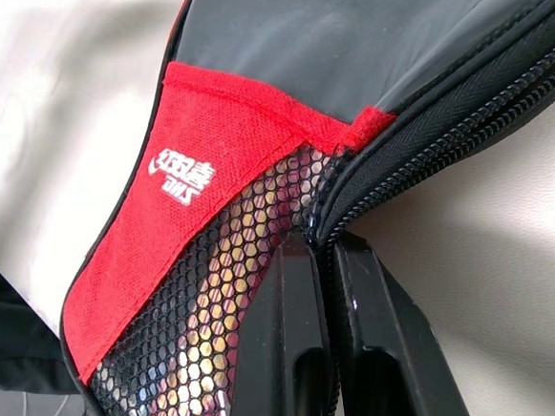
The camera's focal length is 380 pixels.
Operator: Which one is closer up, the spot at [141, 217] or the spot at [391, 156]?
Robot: the spot at [391, 156]
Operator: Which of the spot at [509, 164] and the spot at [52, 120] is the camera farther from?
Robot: the spot at [52, 120]
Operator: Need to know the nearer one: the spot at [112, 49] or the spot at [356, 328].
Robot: the spot at [356, 328]
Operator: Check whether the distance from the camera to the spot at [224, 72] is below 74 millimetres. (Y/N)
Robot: N
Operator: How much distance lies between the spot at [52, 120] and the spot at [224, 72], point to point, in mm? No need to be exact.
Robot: 230 millimetres
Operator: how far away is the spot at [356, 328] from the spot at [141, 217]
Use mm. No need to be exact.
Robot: 98 millimetres
